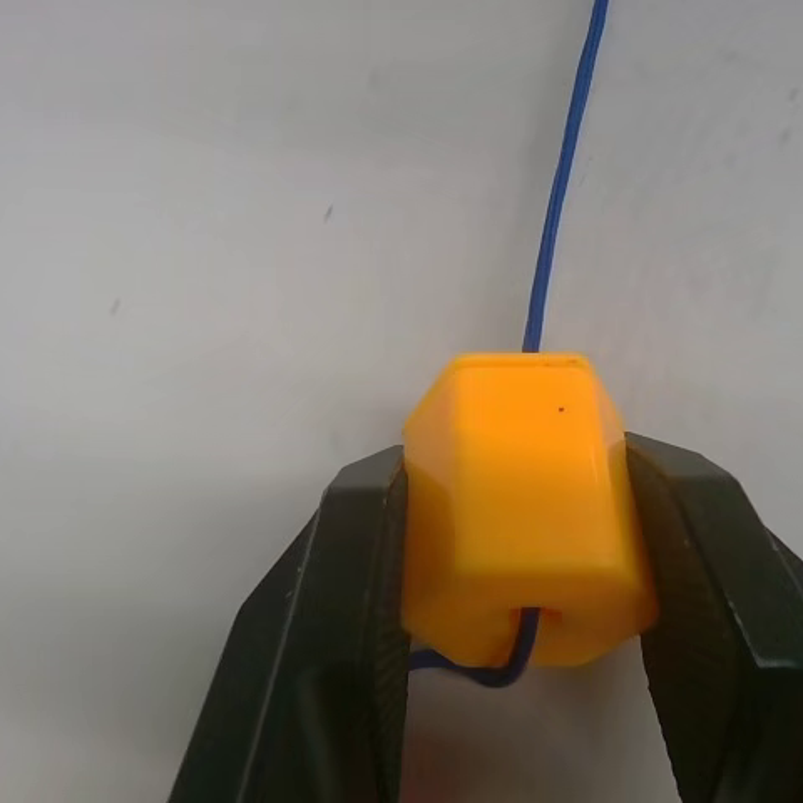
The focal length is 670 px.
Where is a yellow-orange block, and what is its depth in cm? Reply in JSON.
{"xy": [519, 509], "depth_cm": 7.7}
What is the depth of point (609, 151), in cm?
12.9
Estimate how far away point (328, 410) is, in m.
0.11
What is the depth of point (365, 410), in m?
0.11
